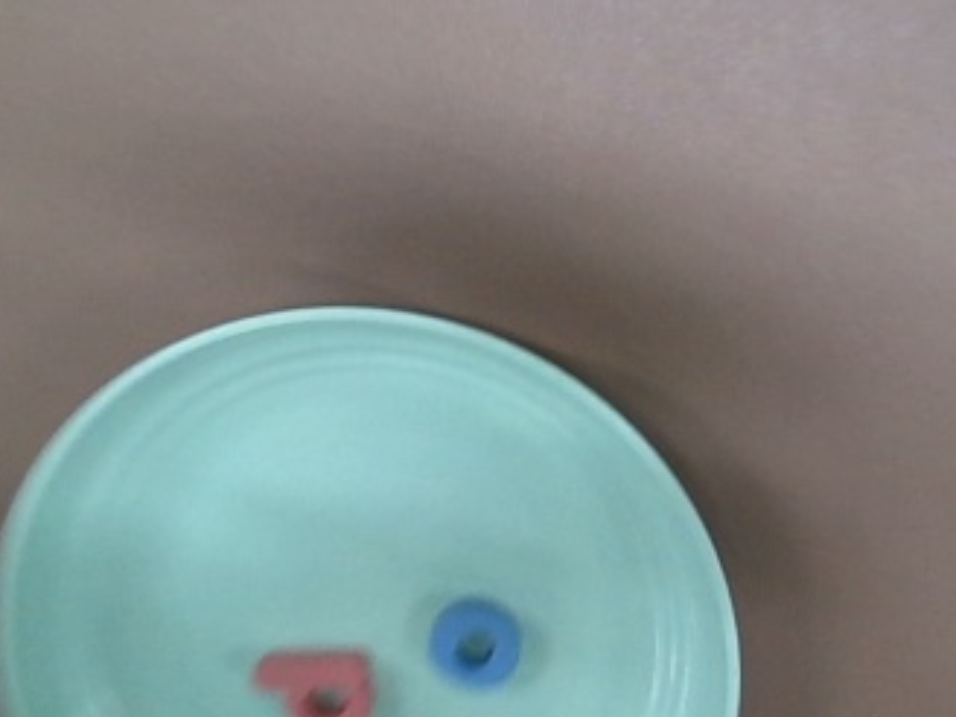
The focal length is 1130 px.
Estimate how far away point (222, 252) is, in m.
0.30
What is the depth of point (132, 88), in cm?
29.5
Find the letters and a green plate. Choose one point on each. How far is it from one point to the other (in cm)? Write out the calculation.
Letters: at (351, 674), depth ≈ 31.9 cm
Green plate: at (100, 494), depth ≈ 30.6 cm
Offset across the image ≈ 8.4 cm
Depth offset = 31.9 - 30.6 = 1.3 cm
Straight-line distance = sqrt(offset across the image^2 + depth offset^2) = sqrt(8.4^2 + 1.3^2) = 8.5 cm
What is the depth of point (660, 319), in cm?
30.0
